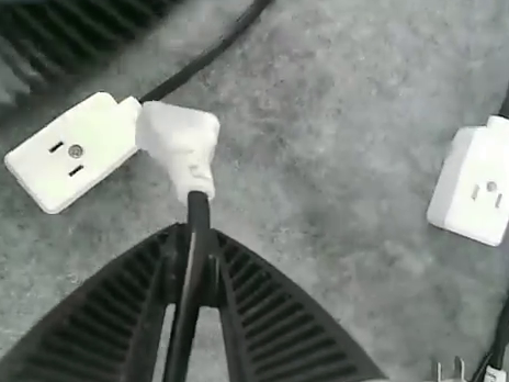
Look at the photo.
Along its longest axis, how long is the outlet socket? Tell me briefly. At full length, the outlet socket measures close to 0.056 meters.
How wide is the outlet socket, so I know how far to open the claw? Tell me briefly. Width-wise, the outlet socket comes in at 0.030 meters.
So how far away from us is the outlet socket in this picture? Tell me briefly. From the viewpoint of this photo, the outlet socket is 0.195 meters away.
